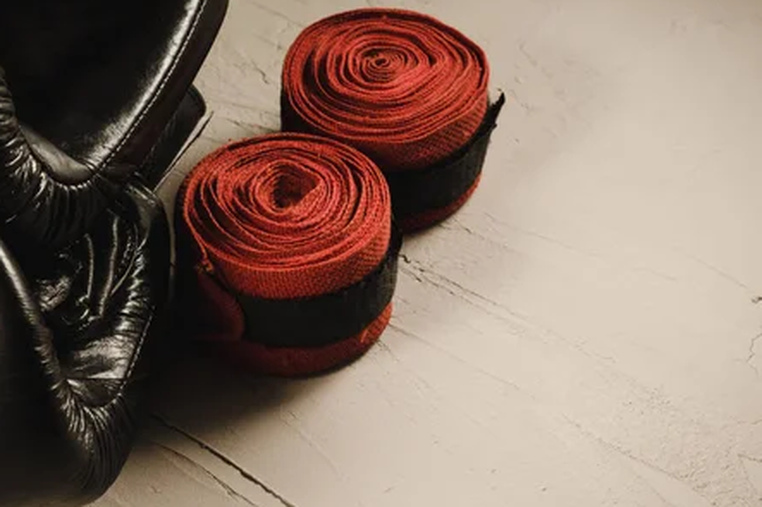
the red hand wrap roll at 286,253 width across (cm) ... 7.9
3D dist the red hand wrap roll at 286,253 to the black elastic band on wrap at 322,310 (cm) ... 2.5
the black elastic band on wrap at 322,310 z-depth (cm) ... 51.1
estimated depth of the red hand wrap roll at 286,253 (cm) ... 50.4
